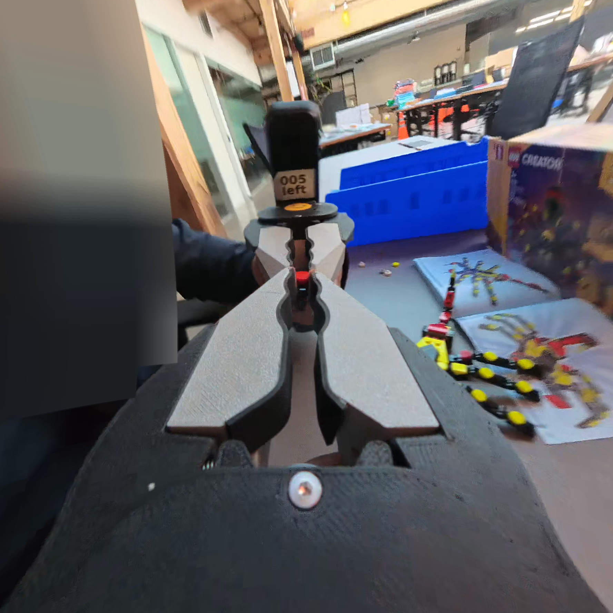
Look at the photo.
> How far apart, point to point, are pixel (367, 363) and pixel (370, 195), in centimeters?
40.9 cm
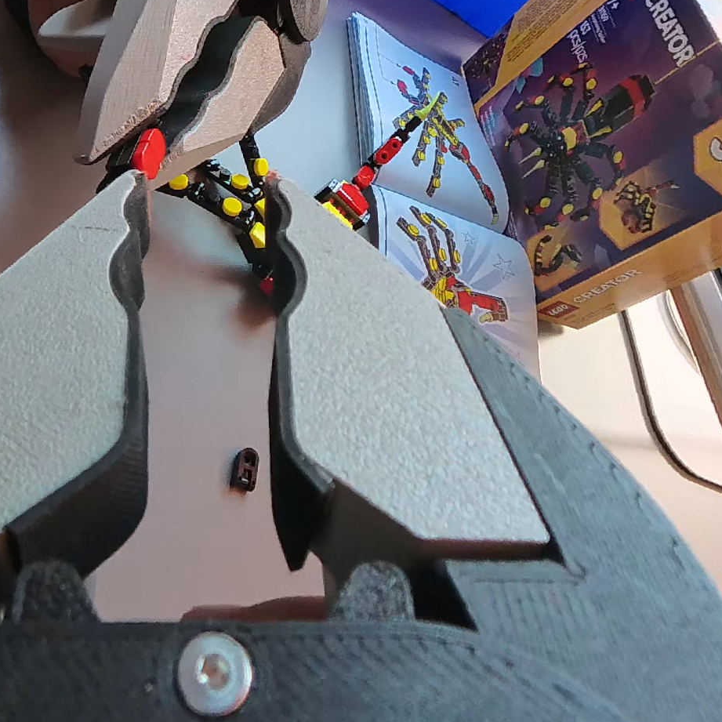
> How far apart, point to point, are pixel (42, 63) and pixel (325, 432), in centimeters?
24.3 cm
